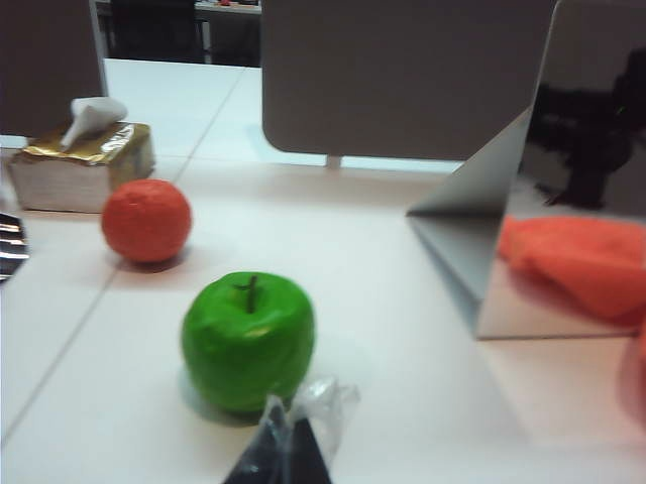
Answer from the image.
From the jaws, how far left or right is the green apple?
3.5cm to the left
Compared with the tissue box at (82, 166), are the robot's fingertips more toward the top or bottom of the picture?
bottom
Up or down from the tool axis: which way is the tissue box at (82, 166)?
down
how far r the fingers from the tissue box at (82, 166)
44.8cm
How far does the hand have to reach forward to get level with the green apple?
12.3cm
